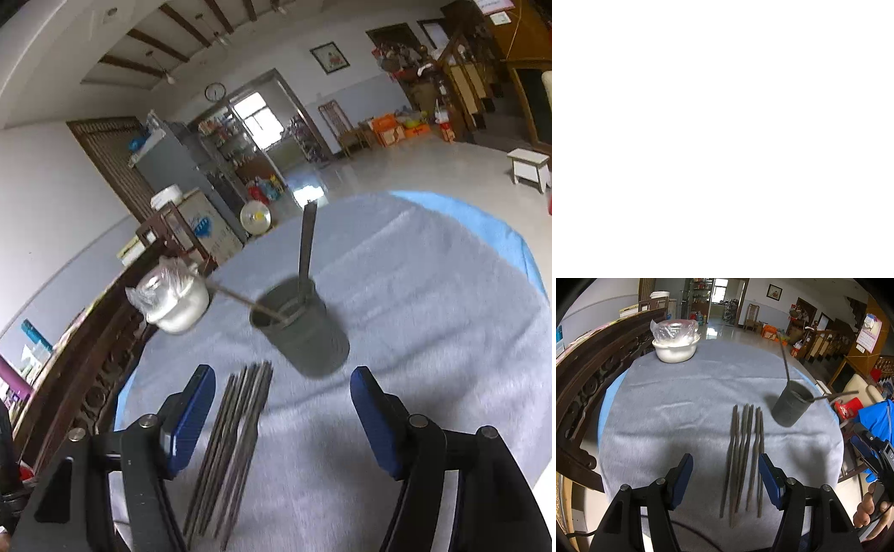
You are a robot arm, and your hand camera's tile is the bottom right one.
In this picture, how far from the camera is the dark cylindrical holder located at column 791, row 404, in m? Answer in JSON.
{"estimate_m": 0.260}
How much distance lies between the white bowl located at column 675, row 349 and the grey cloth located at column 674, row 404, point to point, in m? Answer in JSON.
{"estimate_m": 0.214}
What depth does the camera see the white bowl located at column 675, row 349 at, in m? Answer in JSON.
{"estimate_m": 0.364}
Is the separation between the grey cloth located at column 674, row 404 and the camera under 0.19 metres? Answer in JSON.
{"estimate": false}
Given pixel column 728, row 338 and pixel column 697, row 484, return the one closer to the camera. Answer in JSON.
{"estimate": "pixel column 697, row 484"}
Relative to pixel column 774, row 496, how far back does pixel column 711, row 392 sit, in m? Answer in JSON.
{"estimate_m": 0.277}
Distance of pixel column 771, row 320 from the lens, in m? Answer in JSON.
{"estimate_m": 3.086}
